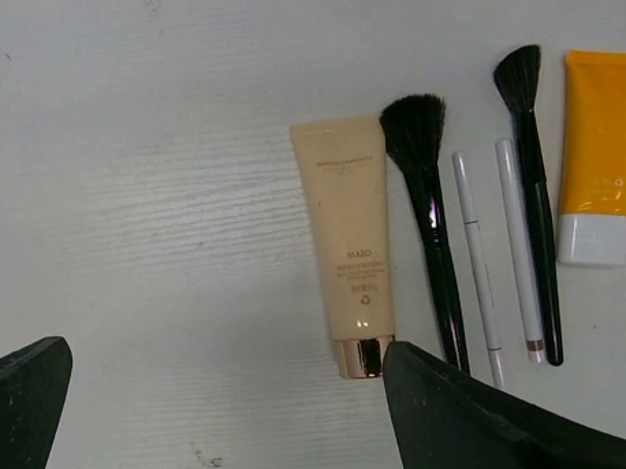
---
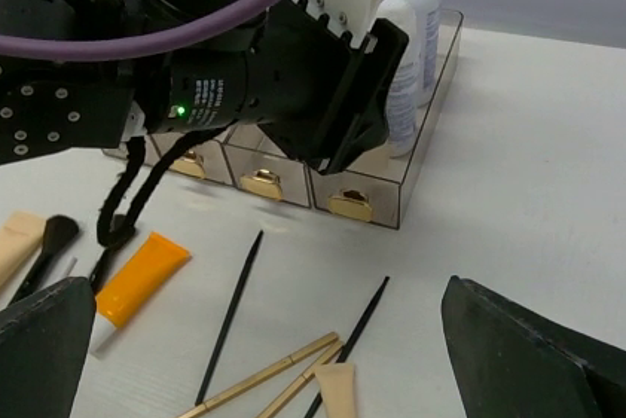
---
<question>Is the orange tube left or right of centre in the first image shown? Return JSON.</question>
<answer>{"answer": "right"}</answer>
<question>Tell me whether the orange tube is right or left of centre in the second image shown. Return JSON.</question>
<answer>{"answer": "left"}</answer>
